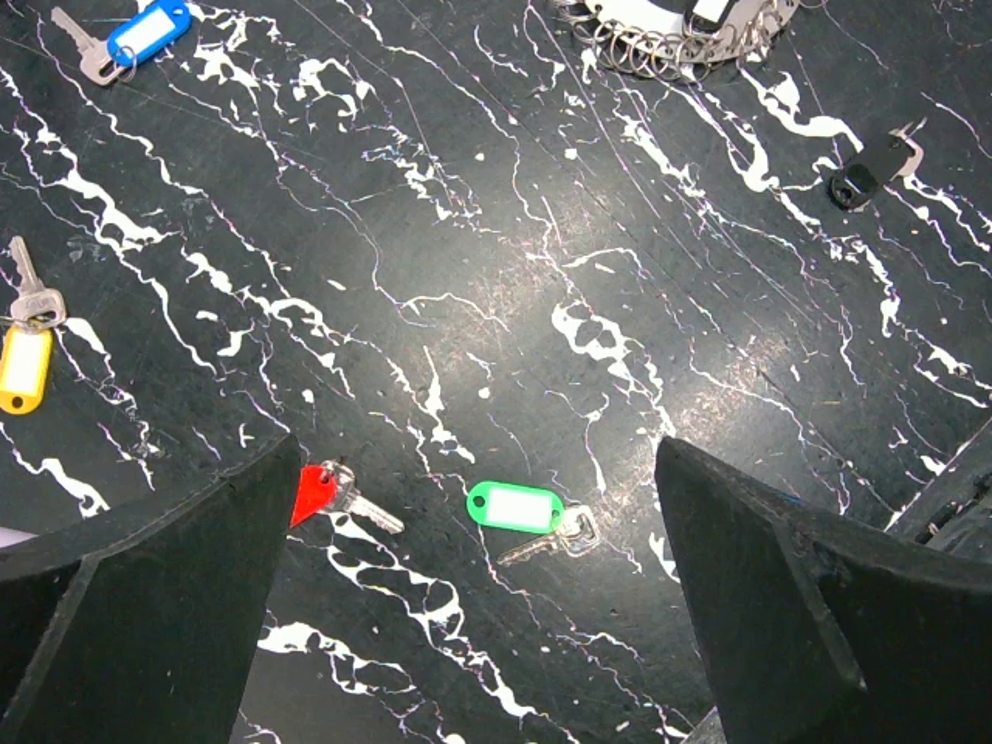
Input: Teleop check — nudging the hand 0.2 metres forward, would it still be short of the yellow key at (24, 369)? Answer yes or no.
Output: no
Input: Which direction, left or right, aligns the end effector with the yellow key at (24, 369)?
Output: left
